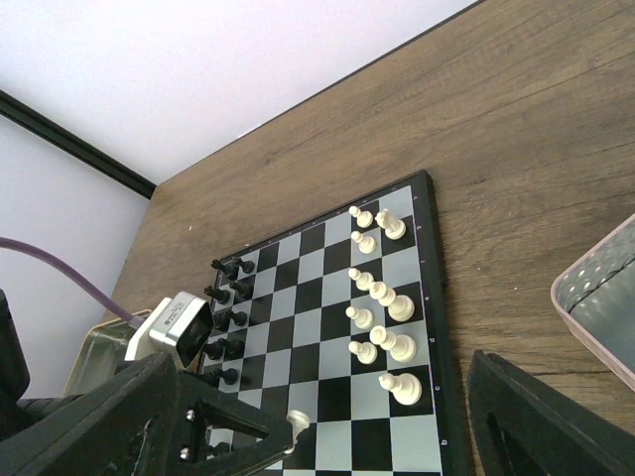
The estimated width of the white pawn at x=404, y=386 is 1.9 centimeters.
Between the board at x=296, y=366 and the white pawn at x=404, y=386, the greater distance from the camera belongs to the board.
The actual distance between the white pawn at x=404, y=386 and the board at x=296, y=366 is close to 11.1 centimeters.
